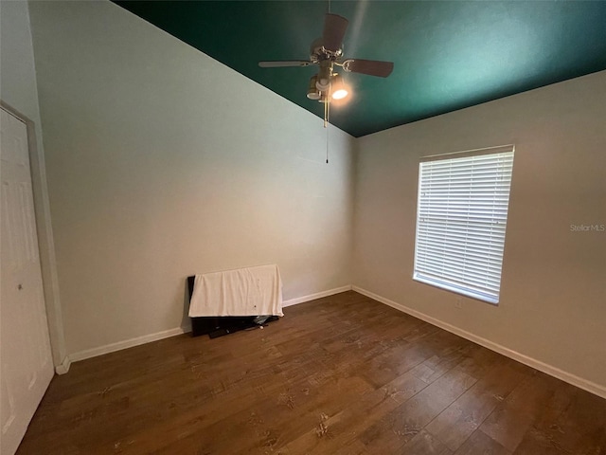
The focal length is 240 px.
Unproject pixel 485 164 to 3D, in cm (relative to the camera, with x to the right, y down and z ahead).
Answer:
(181, -63, 241)

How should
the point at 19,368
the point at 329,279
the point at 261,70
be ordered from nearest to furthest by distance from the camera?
the point at 19,368 → the point at 261,70 → the point at 329,279

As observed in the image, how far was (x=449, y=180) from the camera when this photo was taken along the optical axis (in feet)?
8.94

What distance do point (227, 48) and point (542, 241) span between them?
3350 mm

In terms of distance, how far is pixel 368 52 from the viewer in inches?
81.1

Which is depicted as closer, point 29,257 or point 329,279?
point 29,257

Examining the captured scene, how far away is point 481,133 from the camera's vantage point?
7.79 ft

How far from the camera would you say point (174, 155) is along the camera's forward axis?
245cm

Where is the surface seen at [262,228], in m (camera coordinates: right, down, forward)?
(-0.51, 0.02, 3.05)

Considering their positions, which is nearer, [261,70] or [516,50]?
[516,50]

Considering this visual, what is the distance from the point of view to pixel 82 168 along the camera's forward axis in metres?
2.09

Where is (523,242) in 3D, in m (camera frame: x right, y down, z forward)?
(1.96, 0.13, 2.16)

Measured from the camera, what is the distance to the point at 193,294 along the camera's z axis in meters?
2.60

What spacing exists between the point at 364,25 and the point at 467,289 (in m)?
2.69

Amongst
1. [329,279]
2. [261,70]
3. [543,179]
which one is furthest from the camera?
[329,279]

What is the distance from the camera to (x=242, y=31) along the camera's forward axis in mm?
2137

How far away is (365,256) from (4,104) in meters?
3.79

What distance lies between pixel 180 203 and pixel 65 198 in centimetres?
87

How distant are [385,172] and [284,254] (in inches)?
70.6

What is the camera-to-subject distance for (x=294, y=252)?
3342mm

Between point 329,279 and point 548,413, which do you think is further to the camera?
point 329,279

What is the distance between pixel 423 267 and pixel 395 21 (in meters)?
2.52

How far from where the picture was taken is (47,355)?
6.30 ft
